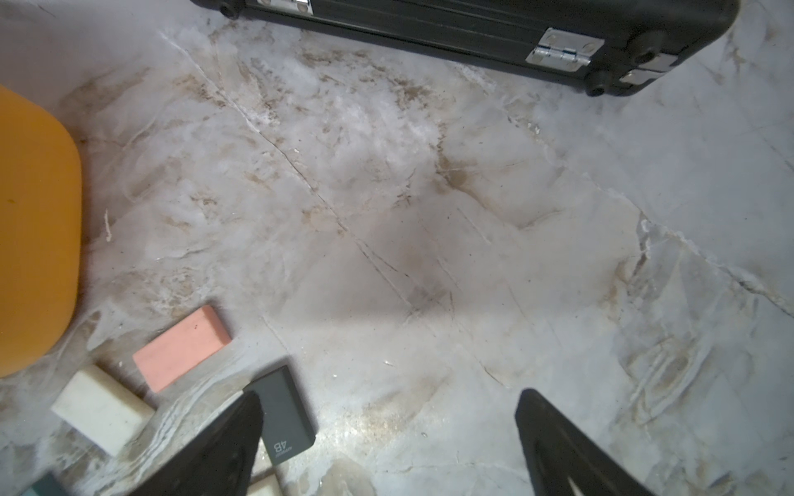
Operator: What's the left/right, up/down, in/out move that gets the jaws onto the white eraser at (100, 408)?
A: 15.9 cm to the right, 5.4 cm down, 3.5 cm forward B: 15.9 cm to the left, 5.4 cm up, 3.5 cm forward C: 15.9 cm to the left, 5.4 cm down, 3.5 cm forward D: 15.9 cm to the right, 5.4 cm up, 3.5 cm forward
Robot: C
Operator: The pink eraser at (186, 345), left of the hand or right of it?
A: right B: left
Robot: B
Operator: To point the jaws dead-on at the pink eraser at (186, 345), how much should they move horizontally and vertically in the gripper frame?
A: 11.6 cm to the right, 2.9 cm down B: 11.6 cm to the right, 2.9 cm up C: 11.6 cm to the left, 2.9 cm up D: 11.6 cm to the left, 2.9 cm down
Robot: D
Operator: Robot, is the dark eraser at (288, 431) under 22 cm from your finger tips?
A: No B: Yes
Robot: B
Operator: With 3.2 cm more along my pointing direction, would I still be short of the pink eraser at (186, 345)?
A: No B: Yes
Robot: B
